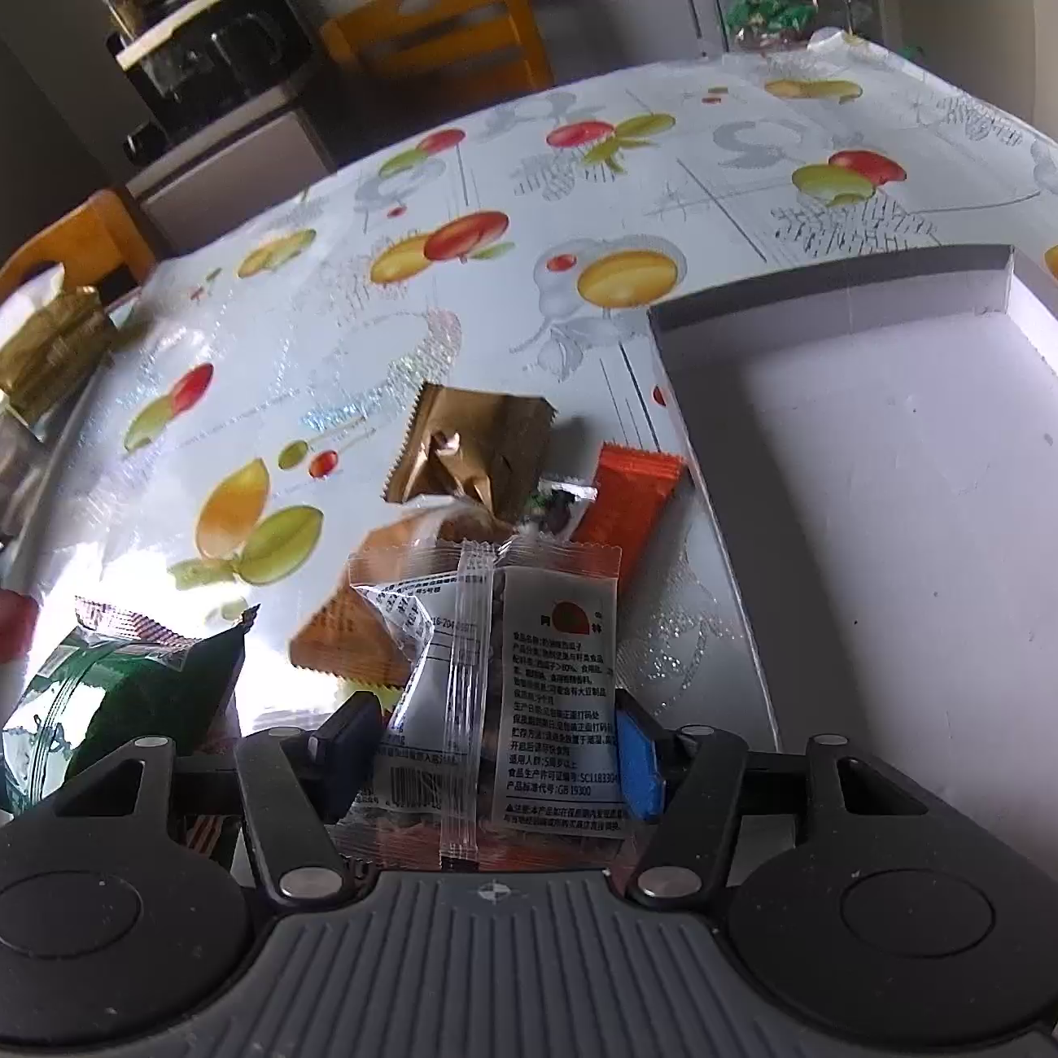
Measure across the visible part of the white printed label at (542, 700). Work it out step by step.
True size ≈ 2.3 cm
Endpoints: (503, 699), (613, 704)
Size in the image = √((613 − 503)² + (704 − 699)²) = 110 px
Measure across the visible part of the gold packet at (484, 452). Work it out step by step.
True size ≈ 5.7 cm
Endpoints: (405, 440), (541, 462)
Size in the image = √((541 − 405)² + (462 − 440)²) = 138 px
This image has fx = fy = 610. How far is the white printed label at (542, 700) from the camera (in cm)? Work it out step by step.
Depth = focal length × true size / size in the image = 610 × 2.3 / 110 = 12.8 cm
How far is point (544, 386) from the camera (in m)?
0.268
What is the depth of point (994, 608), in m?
0.149
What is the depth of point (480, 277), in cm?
33.2
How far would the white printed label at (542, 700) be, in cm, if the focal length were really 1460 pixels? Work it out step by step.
Depth = focal length × true size / size in the image = 1460 × 2.3 / 110 = 30.5 cm
